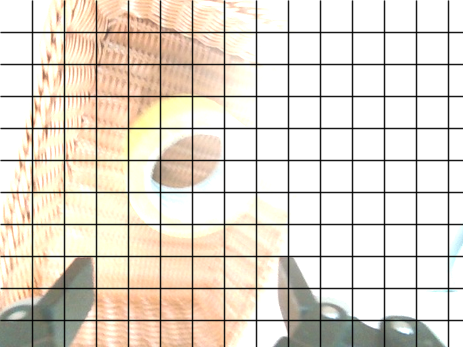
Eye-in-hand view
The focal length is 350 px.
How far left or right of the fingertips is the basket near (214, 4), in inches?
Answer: Right by 0.6 inches
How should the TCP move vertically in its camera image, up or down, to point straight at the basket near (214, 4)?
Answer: Up
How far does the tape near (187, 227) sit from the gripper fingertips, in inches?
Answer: Approximately 5.0 inches
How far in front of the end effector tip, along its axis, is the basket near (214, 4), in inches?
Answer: Approximately 3.1 inches
